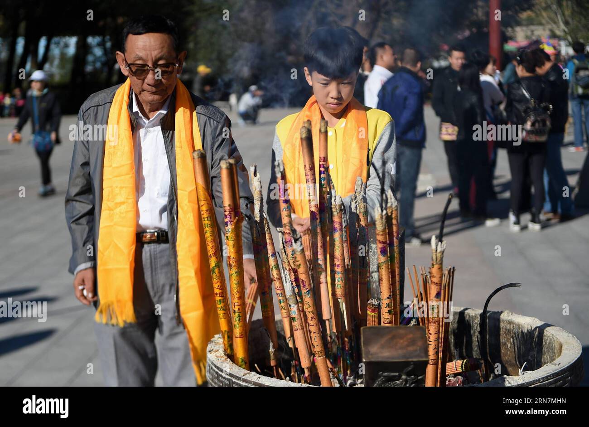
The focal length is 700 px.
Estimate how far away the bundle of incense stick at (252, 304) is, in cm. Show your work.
Edge pixels: (256, 282), (247, 332)
True size ~ 14.4 cm
Size in pixels = sqrt((256 - 247)**2 + (332 - 282)**2) = 51 px
Depth = focal length * true size / size in pixels = 700 * 14.4 / 51 = 197.6 cm
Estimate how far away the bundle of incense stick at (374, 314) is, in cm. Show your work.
Edge pixels: (373, 298), (373, 326)
True size ~ 7.0 cm
Size in pixels = 326 - 298 = 28 px
Depth = focal length * true size / size in pixels = 700 * 7.0 / 28 = 175.0 cm
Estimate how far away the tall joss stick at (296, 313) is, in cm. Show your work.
Edge pixels: (278, 229), (308, 377)
True size ~ 38.3 cm
Size in pixels = sqrt((308 - 278)**2 + (377 - 229)**2) = 151 px
Depth = focal length * true size / size in pixels = 700 * 38.3 / 151 = 177.5 cm
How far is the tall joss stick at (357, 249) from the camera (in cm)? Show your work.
Edge pixels: (358, 177), (358, 318)
True size ~ 37.9 cm
Size in pixels = 318 - 177 = 141 px
Depth = focal length * true size / size in pixels = 700 * 37.9 / 141 = 188.2 cm
